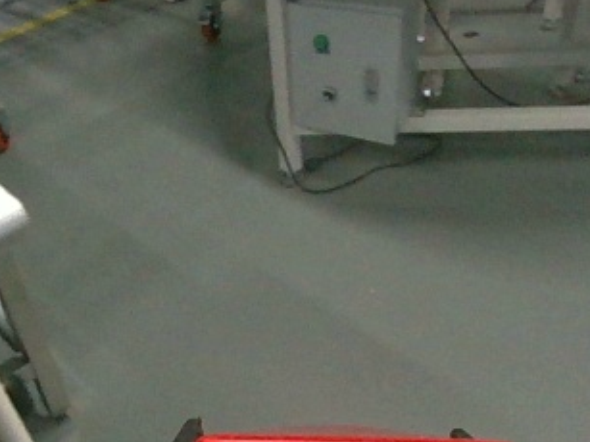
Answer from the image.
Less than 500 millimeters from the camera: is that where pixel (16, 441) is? No
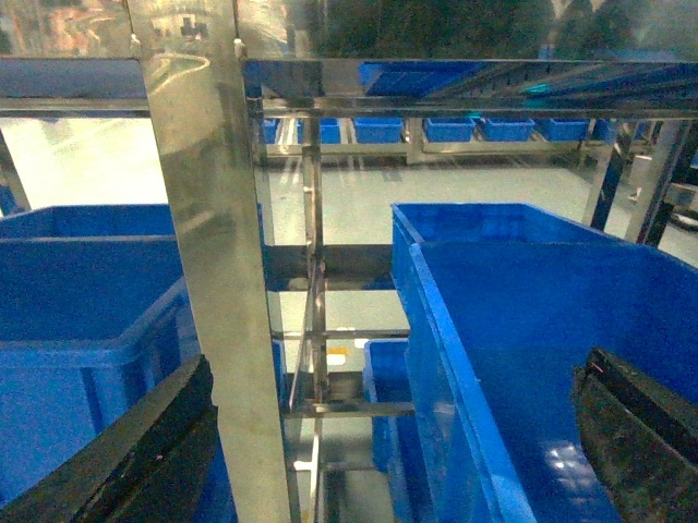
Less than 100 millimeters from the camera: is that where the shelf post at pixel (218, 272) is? No
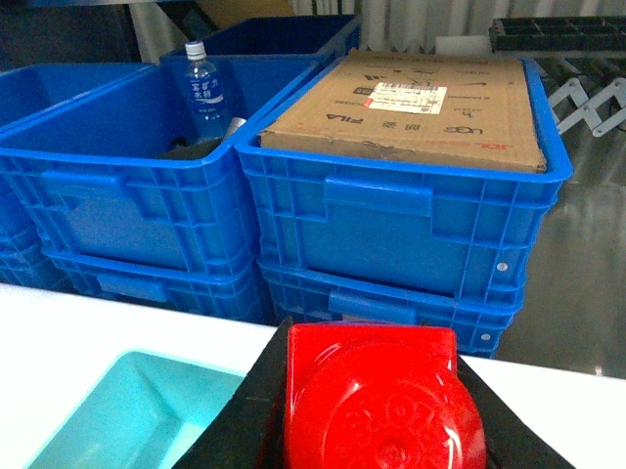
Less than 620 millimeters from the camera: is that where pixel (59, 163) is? Yes
